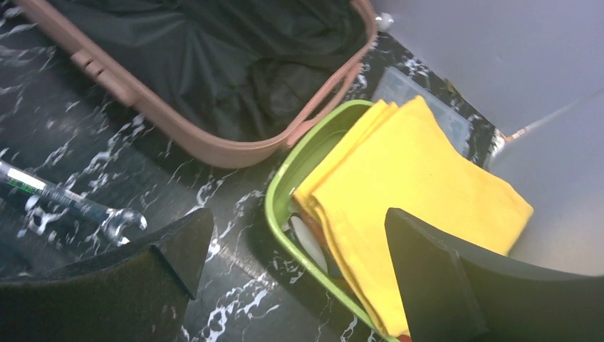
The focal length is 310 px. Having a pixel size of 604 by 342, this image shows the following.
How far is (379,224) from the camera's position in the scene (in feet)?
1.25

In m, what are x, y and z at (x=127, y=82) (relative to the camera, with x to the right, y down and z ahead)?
(-0.188, -0.099, 0.329)

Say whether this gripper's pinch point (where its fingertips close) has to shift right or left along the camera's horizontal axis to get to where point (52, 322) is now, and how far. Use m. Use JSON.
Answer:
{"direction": "left", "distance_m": 0.043}

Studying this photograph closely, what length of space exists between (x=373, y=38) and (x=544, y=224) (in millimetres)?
393

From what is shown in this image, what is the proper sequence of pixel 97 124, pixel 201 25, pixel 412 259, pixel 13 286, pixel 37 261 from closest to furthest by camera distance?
pixel 13 286 < pixel 412 259 < pixel 37 261 < pixel 97 124 < pixel 201 25

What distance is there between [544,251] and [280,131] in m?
0.42

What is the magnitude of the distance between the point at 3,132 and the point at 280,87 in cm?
35.2

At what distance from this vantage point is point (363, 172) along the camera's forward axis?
0.39 meters

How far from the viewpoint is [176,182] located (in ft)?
1.36

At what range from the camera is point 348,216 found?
0.36 meters

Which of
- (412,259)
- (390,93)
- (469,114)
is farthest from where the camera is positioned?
(469,114)

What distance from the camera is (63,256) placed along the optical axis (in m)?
0.34

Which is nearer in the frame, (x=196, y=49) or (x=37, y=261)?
(x=37, y=261)

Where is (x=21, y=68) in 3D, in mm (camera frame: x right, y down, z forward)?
(-362, -136, 394)

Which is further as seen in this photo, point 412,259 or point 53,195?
point 53,195

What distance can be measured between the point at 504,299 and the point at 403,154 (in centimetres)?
38.8

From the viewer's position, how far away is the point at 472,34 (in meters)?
0.62

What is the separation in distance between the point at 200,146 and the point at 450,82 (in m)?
0.61

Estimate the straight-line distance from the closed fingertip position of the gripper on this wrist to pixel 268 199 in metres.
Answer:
0.22

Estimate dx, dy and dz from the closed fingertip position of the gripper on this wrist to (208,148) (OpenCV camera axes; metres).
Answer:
(-0.103, -0.048, 0.195)

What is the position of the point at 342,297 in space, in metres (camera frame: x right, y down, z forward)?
(0.047, 0.143, 0.359)

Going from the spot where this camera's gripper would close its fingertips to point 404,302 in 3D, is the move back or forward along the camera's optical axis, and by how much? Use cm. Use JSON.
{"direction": "back", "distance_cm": 2.7}

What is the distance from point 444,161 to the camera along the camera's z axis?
0.46m

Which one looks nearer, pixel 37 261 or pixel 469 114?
pixel 37 261

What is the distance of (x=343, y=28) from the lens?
1.826 ft

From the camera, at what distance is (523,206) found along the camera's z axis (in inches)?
17.66

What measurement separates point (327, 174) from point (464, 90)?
513 mm
